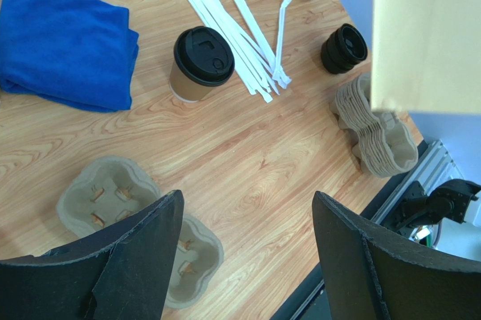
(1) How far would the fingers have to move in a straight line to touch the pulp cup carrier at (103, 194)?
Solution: approx. 303 millimetres
